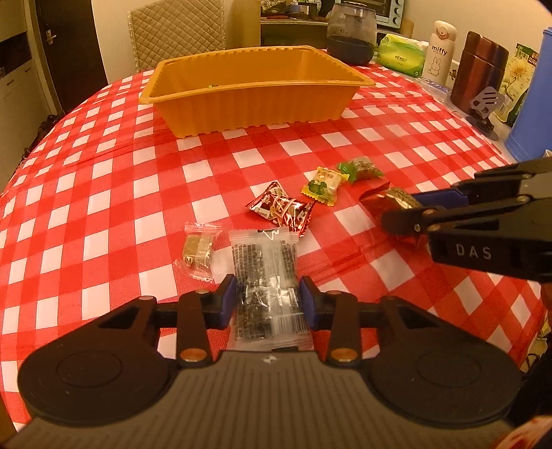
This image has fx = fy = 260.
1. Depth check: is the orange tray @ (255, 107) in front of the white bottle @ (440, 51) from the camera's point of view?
Yes.
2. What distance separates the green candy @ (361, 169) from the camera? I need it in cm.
23.5 centimeters.
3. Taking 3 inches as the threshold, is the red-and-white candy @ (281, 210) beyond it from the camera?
Yes.
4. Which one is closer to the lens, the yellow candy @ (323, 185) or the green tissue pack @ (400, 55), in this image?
The yellow candy.
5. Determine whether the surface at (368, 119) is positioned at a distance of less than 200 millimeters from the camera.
No.
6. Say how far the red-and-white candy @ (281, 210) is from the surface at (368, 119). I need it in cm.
23.3 centimeters.
